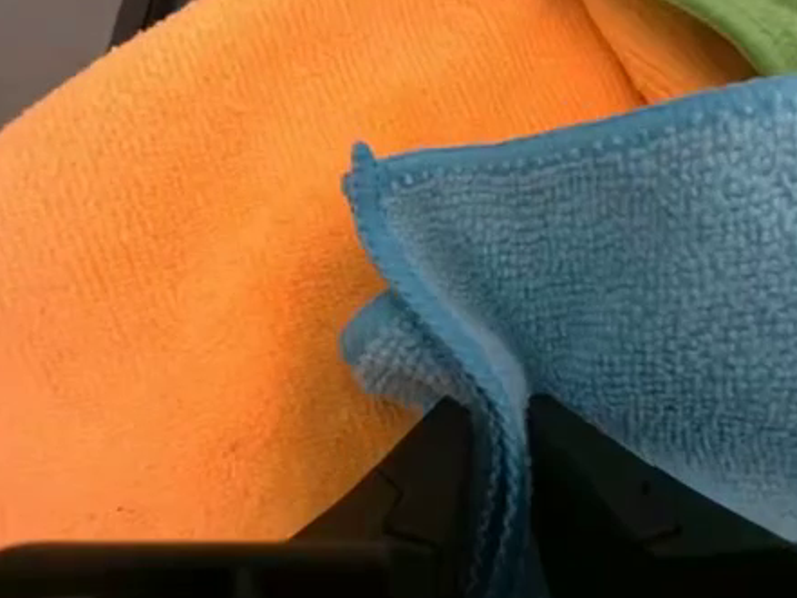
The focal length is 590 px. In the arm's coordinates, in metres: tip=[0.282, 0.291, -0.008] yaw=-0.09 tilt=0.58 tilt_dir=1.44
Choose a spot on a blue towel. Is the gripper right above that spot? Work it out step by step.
Blue towel: pixel (687, 297)
Spot straight below the gripper: (502, 418)
Gap right in the image ≈ 0.026 m
Gap up in the image ≈ 0.016 m
Image right, in the arm's axes = (cos(yaw), sin(yaw)) = (cos(-0.09), sin(-0.09)) = (0.996, -0.090)
Image up, in the arm's axes = (-sin(yaw), cos(yaw)) = (0.090, 0.996)
Move = gap right * image right + gap up * image up = 0.026 * (0.996, -0.090) + 0.016 * (0.090, 0.996) = (0.027, 0.014) m
New position = tip + move = (0.282, 0.291) + (0.027, 0.014) = (0.309, 0.305) m
Distance to move = sqrt(0.027^2 + 0.014^2) = 0.030 m
Lined up (within 0.02 m)? 0.030 >= 0.02, so no
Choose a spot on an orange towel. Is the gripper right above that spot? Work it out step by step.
Orange towel: pixel (147, 297)
Spot straight below the gripper: (502, 418)
Gap right in the image ≈ -0.067 m
Gap up in the image ≈ 0.022 m
Image right, in the arm's axes = (cos(yaw), sin(yaw)) = (cos(-0.09), sin(-0.09)) = (0.996, -0.090)
Image up, in the arm's axes = (-sin(yaw), cos(yaw)) = (0.090, 0.996)
Move = gap right * image right + gap up * image up = -0.067 * (0.996, -0.090) + 0.022 * (0.090, 0.996) = (-0.065, 0.028) m
New position = tip + move = (0.282, 0.291) + (-0.065, 0.028) = (0.217, 0.319) m
Distance to move = sqrt((-0.065)^2 + 0.028^2) = 0.071 m
Lined up (within 0.02 m)? 0.071 >= 0.02, so no
